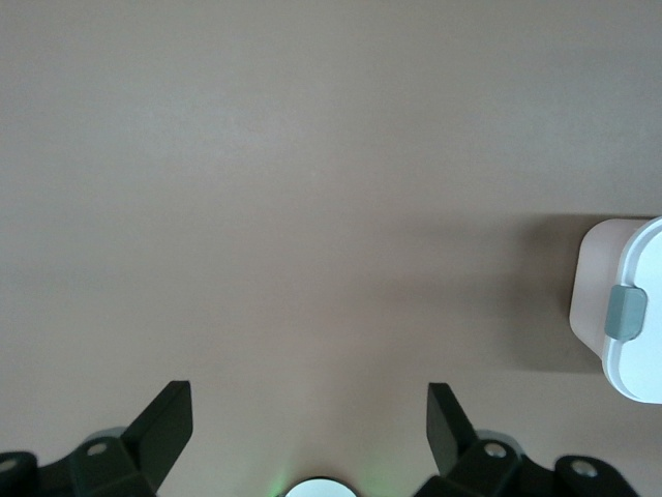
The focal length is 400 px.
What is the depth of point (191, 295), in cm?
64.5
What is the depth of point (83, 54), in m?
0.579
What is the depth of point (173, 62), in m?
0.577
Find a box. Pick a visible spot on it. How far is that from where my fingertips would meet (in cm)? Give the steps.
Where the fingertips would meet: pixel (309, 404), depth ≈ 16.4 cm
Box: pixel (631, 322), depth ≈ 46.6 cm
Forward = object depth − fingertip depth = 46.6 − 16.4 = 30.2 cm
Right of the fingertips ≈ 35.9 cm
Down from the fingertips ≈ 1.9 cm
Total distance = √(forward² + right² + down²) = √(30.2² + 35.9² + 1.9²) = 47.0 cm
